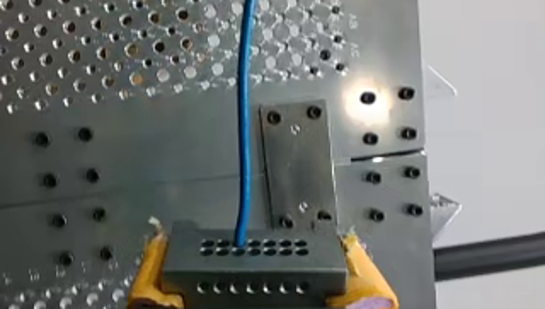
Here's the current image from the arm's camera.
Q1. What is the true 3D distance from the point at x=389, y=16 to the point at x=7, y=297? Answer in a sentence.
A1. It's about 35.7 cm.

Q2. Camera-to-point at x=223, y=127 range? Answer in a sentence.
A2. The depth is 38.4 cm.

Q3. how far is it the point at x=334, y=28 to the point at x=113, y=82
Tell me briefly.
A3. Roughly 16.7 cm.

